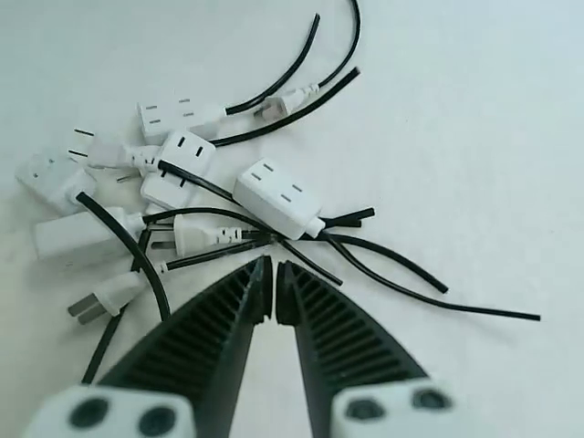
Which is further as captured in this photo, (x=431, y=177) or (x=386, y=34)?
(x=386, y=34)

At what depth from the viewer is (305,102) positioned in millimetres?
297

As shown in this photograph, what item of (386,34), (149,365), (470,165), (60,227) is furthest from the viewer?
(386,34)

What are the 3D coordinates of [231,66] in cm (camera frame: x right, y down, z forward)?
(-4.2, -11.1, 31.4)

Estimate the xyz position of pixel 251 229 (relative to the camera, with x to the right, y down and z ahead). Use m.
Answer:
(-0.022, 0.010, 0.256)

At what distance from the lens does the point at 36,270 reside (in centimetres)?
25.0

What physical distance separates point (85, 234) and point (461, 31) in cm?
30.5

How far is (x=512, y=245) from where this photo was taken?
24.8 centimetres

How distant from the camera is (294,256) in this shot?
24.9cm

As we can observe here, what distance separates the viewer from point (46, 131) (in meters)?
0.295

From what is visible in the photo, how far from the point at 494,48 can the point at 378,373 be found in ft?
1.019

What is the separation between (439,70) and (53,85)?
288mm

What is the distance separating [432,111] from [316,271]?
144mm

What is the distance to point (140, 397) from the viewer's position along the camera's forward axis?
0.243 ft

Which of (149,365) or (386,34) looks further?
(386,34)

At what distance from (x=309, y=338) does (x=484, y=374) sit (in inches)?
6.49

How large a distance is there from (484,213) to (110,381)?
0.782 ft

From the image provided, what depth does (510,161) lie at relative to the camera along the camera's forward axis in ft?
0.900

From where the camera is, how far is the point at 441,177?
27.0 centimetres

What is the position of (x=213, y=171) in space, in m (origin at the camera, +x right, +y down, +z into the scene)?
(-0.049, -0.028, 0.275)

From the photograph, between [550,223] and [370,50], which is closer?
[550,223]

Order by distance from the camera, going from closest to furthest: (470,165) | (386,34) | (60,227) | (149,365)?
(149,365), (60,227), (470,165), (386,34)

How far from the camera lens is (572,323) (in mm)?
228
